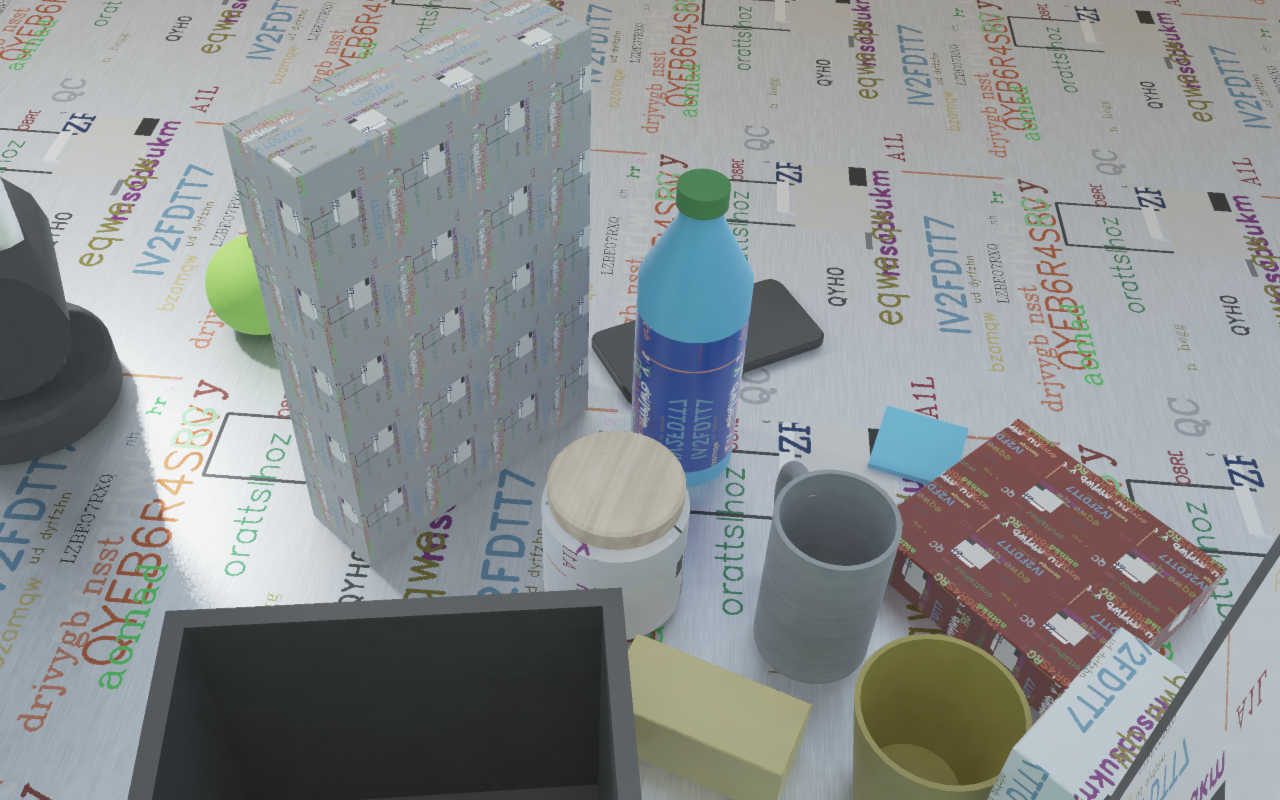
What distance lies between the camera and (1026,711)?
24.88 inches

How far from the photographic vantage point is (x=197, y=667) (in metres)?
0.573

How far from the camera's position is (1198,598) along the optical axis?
75.5cm

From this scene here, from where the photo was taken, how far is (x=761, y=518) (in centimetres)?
82.4

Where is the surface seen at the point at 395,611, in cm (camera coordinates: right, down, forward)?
(-10.8, 9.3, 56.3)

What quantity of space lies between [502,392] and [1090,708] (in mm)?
396

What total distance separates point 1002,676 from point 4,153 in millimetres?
894

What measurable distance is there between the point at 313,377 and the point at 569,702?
0.222m

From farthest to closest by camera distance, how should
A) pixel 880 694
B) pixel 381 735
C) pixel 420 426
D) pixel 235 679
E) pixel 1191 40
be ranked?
1. pixel 1191 40
2. pixel 420 426
3. pixel 880 694
4. pixel 381 735
5. pixel 235 679

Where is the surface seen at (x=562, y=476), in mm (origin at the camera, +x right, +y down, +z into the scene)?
(-43, 42, 708)

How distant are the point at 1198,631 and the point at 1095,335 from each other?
26.1cm

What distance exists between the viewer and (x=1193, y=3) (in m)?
1.311

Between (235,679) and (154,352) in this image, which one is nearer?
(235,679)

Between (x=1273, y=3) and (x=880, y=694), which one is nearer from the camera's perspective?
(x=880, y=694)

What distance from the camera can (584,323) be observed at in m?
0.824

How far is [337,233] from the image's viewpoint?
613 mm

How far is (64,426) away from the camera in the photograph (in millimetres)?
829
